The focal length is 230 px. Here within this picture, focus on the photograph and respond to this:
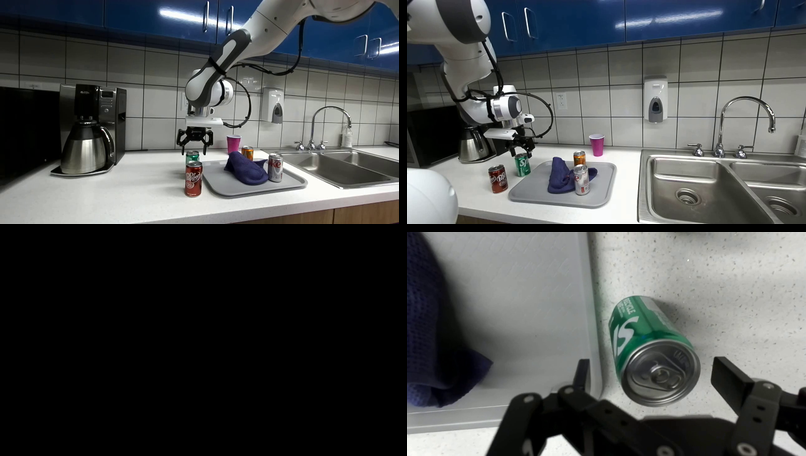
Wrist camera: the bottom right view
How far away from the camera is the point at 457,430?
0.306m

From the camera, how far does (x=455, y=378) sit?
9.24 inches

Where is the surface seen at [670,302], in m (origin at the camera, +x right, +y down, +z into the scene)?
(0.065, -0.041, 0.237)

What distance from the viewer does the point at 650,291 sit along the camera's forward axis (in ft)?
0.757

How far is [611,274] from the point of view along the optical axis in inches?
8.75

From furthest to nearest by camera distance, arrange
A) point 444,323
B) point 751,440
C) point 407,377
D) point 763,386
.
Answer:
point 444,323 → point 407,377 → point 763,386 → point 751,440

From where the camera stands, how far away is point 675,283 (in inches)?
9.01

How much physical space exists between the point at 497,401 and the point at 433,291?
148 mm

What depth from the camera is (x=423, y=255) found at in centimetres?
19.3

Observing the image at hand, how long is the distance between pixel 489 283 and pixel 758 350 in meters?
0.302

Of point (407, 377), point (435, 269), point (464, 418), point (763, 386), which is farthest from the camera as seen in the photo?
point (464, 418)

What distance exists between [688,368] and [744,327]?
145 mm

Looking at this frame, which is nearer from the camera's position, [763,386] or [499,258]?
[763,386]

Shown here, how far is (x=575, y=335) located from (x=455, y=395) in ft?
0.443

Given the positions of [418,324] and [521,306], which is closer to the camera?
[418,324]

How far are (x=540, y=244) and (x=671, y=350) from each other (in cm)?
15.1

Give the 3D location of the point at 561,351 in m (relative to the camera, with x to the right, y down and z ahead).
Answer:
(-0.053, 0.011, 0.256)

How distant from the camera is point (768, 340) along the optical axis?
26.1cm

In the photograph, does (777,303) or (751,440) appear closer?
(751,440)

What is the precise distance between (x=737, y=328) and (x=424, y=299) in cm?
30.2

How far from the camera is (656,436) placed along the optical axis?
74 mm

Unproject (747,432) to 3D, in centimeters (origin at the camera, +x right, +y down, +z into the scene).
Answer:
(4.6, 3.0, 7.5)

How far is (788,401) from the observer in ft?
0.353
